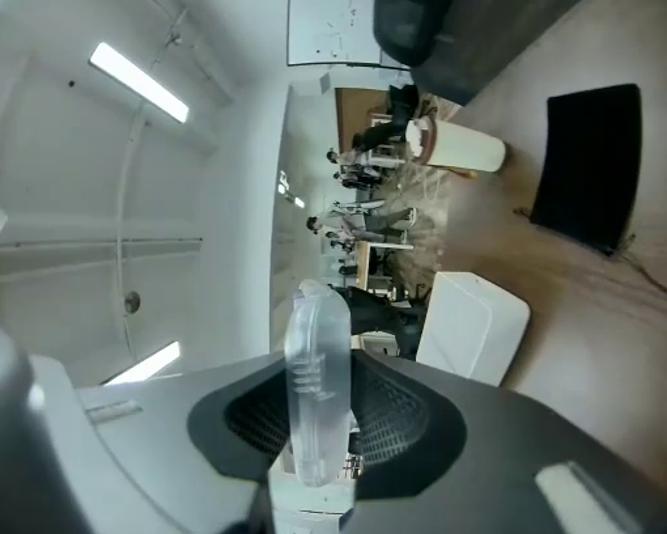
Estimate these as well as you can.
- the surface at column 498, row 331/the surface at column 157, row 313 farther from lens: surface at column 157, row 313
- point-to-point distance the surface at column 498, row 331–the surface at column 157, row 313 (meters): 3.34
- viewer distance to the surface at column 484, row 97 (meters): 0.29
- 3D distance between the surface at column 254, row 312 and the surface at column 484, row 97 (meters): 3.27
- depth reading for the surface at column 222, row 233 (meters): 2.78
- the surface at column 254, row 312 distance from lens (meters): 2.94
